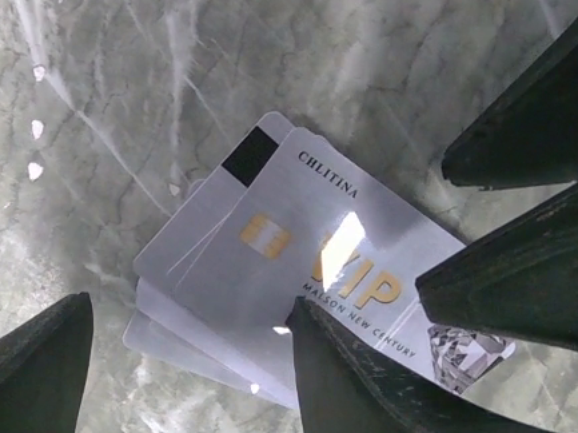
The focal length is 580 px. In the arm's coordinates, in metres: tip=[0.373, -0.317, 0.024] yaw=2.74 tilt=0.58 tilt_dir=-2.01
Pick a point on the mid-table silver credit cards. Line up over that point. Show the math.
Mid-table silver credit cards: pixel (291, 251)
Spot straight below the gripper: (191, 306)
Gap right in the image ≈ 0.025 m
Gap up in the image ≈ 0.015 m
Image right, in the arm's axes = (cos(yaw), sin(yaw)) = (cos(2.74), sin(2.74)) = (-0.920, 0.391)
Image up, in the arm's axes = (-sin(yaw), cos(yaw)) = (-0.391, -0.920)
Move = gap right × image right + gap up × image up = 0.025 × (-0.920, 0.391) + 0.015 × (-0.391, -0.920) = (-0.029, -0.004) m
Goal = tip + move = (0.373, -0.317) + (-0.029, -0.004) = (0.344, -0.321) m
Length of the move = √((-0.029)² + (-0.004)²) = 0.029 m
Lined up before moving (within 0.02 m)? 0.029 ≥ 0.02, so no
